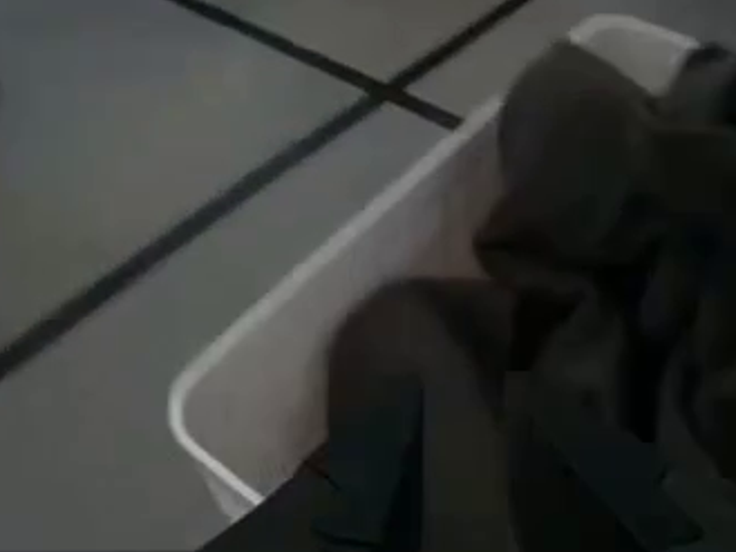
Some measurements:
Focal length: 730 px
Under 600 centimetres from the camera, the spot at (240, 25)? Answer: Yes
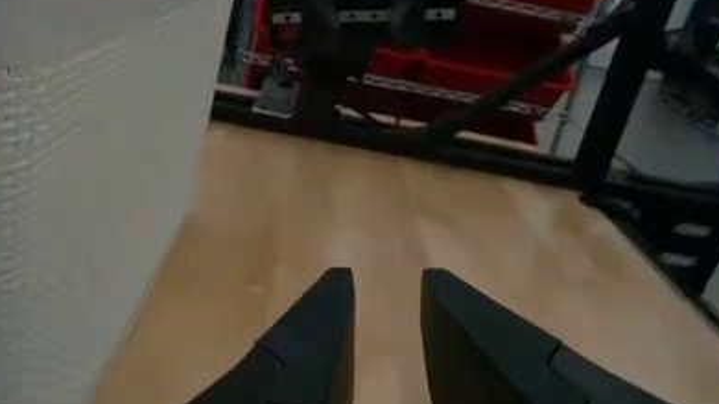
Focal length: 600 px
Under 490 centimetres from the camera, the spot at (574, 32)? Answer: Yes
